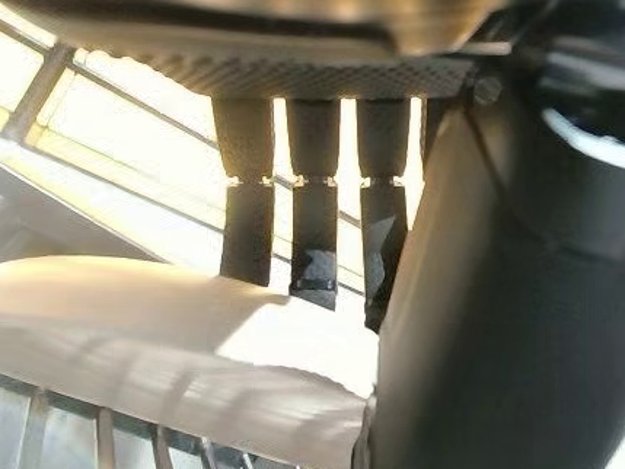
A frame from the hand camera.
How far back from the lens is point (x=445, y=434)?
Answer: about 0.063m
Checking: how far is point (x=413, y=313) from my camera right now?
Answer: about 0.065m
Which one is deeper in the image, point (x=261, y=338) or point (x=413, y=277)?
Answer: point (x=261, y=338)
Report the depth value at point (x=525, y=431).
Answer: about 0.058m
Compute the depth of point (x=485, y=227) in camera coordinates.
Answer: about 0.051m
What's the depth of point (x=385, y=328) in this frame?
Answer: about 0.077m
